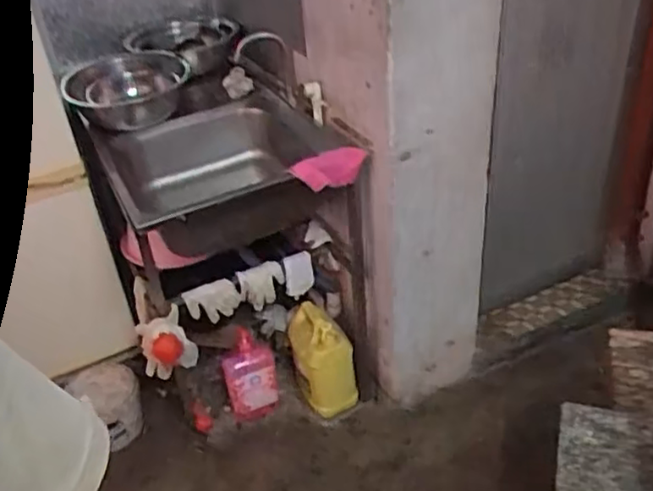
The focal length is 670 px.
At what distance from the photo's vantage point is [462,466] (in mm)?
1681

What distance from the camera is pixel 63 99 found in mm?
1724

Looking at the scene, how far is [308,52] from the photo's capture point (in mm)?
1619

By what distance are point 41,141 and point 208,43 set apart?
1.849ft

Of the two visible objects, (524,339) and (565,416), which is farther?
(524,339)

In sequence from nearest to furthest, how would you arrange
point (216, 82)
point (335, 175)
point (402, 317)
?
point (335, 175) → point (402, 317) → point (216, 82)

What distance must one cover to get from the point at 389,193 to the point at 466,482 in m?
0.73

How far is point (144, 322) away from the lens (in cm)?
163.7

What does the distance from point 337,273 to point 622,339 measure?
2.914 feet

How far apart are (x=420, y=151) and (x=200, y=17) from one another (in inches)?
44.08

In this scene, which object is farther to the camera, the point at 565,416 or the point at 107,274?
the point at 107,274

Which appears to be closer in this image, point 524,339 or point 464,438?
point 464,438

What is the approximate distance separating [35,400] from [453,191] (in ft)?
3.88

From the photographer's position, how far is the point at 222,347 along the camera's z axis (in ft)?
6.76

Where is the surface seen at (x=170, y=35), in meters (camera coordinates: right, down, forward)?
(-0.483, -0.648, 2.066)

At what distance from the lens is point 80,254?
1857 millimetres

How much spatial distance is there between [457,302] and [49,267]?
44.31 inches

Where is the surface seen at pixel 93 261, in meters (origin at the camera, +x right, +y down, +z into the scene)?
(-0.649, 0.044, 1.860)

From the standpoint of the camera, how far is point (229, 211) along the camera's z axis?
1477 mm

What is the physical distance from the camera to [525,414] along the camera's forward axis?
1871 mm

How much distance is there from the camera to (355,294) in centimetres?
183.7

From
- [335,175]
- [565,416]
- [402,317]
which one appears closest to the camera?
[565,416]

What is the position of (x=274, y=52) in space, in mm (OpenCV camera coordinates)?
(-135, -501, 1730)
